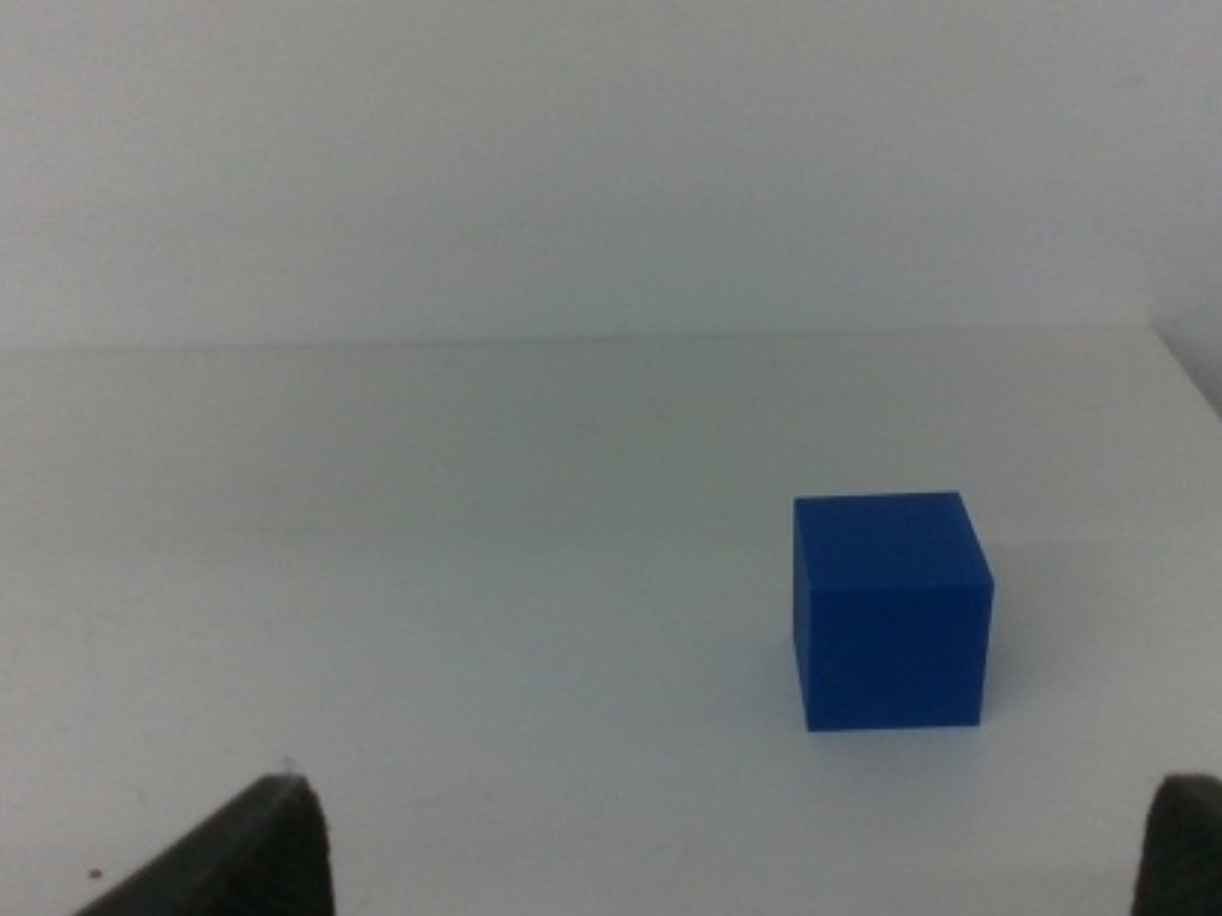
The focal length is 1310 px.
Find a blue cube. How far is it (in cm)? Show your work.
Position in the image: (890, 608)
Endpoints: (889, 493), (898, 726)
Size in pixels = √((898 − 889)² + (726 − 493)²) = 233 px
Physical size ≈ 6.8 cm
Depth = focal length × physical size ÷ size in pixels = 1310 × 6.8 ÷ 233 = 38.2 cm
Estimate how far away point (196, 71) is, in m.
0.58
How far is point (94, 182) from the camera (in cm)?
60.2
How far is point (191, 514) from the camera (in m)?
0.51
